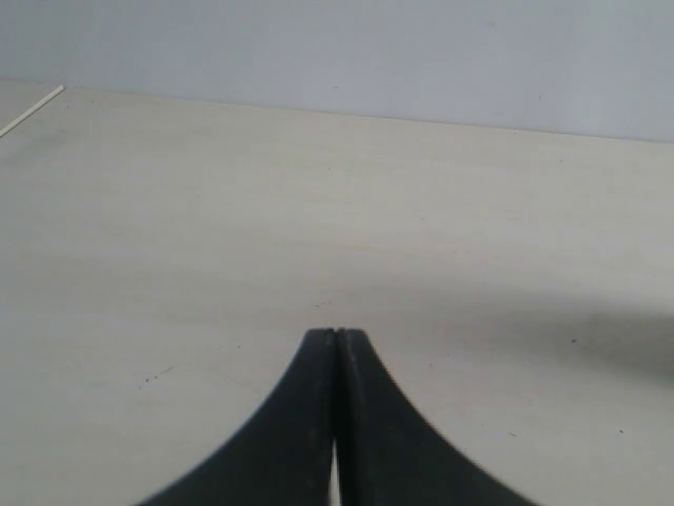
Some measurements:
Operator: Depth of the spot at pixel (x=88, y=152) from the viewer, in cm?
Robot: 53.8 centimetres
Operator: Depth of the spot at pixel (x=588, y=325) from the viewer, in cm?
Robot: 38.3 centimetres
Operator: Depth of the spot at pixel (x=42, y=429) from the viewer, in cm?
Robot: 28.8 centimetres
